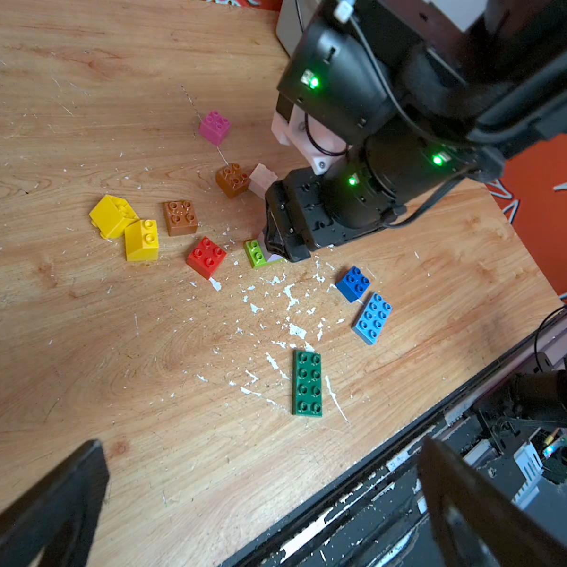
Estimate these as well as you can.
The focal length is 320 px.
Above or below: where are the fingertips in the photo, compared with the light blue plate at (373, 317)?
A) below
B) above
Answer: A) below
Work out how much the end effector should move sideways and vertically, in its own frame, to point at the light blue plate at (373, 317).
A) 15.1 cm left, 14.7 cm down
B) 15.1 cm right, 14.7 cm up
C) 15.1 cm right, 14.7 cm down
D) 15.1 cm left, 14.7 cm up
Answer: C) 15.1 cm right, 14.7 cm down
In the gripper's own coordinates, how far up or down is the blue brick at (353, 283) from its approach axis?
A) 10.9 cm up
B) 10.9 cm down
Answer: B) 10.9 cm down
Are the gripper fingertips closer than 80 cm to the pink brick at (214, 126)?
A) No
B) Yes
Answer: B) Yes
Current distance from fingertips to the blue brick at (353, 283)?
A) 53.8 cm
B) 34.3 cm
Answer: B) 34.3 cm
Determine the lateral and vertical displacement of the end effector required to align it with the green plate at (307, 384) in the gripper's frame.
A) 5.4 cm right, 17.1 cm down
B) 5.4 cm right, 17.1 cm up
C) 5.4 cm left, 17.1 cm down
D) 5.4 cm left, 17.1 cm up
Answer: A) 5.4 cm right, 17.1 cm down
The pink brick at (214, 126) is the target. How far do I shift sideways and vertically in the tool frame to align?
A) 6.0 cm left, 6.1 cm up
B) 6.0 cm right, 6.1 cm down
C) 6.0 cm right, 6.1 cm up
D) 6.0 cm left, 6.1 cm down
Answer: A) 6.0 cm left, 6.1 cm up
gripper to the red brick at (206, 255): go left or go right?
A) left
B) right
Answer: A) left
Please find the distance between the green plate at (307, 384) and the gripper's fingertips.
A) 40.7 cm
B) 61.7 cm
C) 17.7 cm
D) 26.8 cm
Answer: D) 26.8 cm
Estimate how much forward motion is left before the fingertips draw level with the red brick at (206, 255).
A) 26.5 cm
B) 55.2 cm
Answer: A) 26.5 cm
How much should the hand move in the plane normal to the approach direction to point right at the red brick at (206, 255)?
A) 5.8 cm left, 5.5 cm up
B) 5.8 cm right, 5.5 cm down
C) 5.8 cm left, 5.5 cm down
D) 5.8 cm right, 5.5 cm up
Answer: C) 5.8 cm left, 5.5 cm down
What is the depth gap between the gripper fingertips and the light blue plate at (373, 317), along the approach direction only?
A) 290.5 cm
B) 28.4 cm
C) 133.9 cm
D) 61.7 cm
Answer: B) 28.4 cm
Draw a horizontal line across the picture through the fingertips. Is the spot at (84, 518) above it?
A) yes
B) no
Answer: B) no
